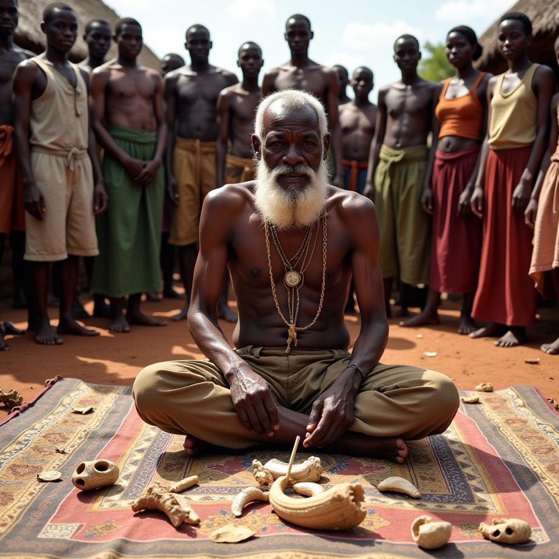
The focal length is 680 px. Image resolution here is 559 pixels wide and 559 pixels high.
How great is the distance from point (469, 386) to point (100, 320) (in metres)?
4.12

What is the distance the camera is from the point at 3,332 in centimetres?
594

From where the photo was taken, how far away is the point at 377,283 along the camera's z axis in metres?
3.50

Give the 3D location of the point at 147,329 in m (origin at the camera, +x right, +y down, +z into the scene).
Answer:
(-1.31, 0.50, 6.75)

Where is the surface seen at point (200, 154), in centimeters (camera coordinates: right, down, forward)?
(-88, -139, 759)

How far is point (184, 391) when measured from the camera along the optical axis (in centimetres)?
310

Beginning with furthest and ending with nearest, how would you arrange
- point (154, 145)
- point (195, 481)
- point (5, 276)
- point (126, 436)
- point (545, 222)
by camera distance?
1. point (5, 276)
2. point (154, 145)
3. point (545, 222)
4. point (126, 436)
5. point (195, 481)

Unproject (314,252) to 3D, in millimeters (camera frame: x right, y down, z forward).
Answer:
(181, -140, 3537)

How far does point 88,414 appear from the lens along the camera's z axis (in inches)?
155

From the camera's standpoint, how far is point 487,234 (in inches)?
253

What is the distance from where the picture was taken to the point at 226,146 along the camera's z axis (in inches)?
292

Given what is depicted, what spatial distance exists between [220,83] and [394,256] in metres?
2.74

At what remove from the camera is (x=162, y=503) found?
255 cm

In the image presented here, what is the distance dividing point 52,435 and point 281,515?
1.57 m

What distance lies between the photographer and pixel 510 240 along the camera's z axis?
6244 millimetres

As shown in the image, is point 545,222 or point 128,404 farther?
point 545,222

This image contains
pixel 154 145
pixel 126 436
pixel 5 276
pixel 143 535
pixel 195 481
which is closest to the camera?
pixel 143 535

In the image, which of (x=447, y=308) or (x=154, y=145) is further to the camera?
(x=447, y=308)

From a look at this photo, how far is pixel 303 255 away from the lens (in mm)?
3532

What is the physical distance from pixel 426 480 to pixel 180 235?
5090 mm

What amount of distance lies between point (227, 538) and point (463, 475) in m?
1.20

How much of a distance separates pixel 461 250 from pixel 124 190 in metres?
3.43

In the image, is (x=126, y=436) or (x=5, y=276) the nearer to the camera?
(x=126, y=436)
